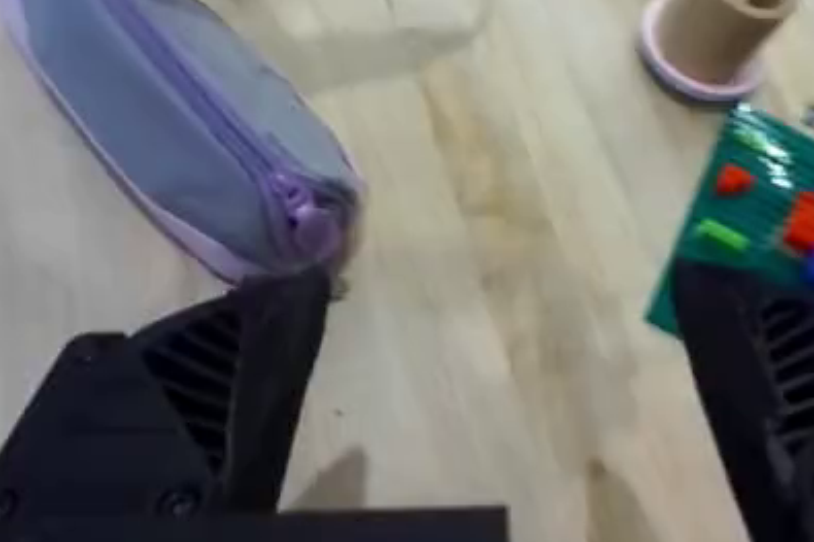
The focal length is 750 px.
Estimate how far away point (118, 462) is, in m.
0.114
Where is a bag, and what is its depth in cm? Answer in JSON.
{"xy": [165, 122], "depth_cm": 29.4}
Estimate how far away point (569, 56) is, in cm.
44.6
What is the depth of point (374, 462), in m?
0.323
